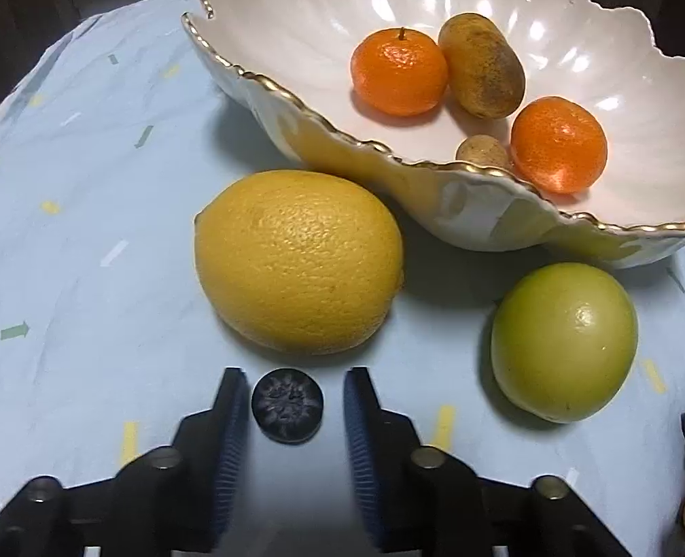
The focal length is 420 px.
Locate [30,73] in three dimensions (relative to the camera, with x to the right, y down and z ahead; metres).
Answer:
(-0.226, -0.154, 0.217)

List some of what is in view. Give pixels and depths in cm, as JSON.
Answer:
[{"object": "scalloped bowl", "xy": [537, 15], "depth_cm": 23.3}]

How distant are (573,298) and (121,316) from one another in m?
0.144

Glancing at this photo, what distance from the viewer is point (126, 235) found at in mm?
151

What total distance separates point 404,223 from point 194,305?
85 millimetres

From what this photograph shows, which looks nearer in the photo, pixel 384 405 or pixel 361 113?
pixel 384 405

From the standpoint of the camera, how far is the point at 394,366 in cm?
13.2

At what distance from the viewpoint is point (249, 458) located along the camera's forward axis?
11.2cm

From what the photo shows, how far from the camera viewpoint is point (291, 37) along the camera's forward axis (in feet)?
0.670

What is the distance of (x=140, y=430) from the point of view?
112mm

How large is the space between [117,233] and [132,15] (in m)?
0.256

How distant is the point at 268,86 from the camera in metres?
0.097

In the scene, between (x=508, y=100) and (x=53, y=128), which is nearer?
(x=508, y=100)

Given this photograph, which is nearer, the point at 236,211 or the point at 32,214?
the point at 236,211

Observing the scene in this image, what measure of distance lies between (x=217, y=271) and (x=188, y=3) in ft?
1.012

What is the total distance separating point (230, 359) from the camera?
128 millimetres

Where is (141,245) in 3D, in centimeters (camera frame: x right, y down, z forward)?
(-7.8, -1.3, 14.8)

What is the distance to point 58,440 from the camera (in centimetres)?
10.5
